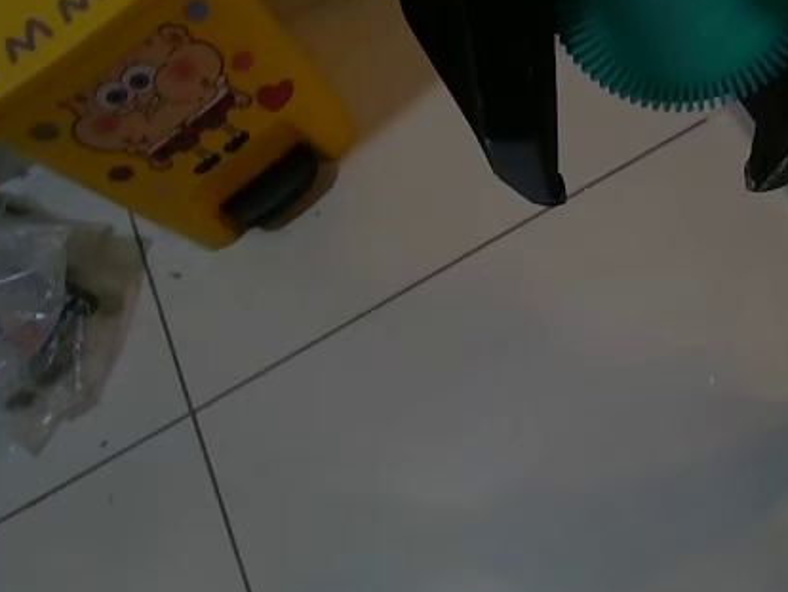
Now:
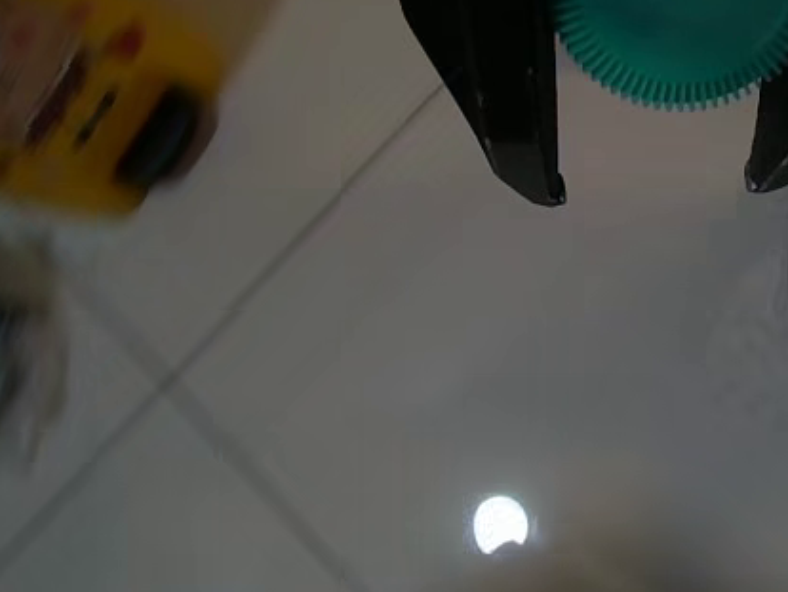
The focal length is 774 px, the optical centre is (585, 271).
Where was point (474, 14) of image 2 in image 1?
on the gripper
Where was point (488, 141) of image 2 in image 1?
on the gripper
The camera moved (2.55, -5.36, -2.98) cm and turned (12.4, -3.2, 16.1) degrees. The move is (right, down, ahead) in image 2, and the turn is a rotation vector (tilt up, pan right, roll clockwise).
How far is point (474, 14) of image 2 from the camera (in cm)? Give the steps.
Match in image 1: it moves with the camera, so can't triangulate
Depth by eye ~ 7.2 cm
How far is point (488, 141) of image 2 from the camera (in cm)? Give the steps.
Match in image 1: it moves with the camera, so can't triangulate
Depth by eye ~ 8.7 cm
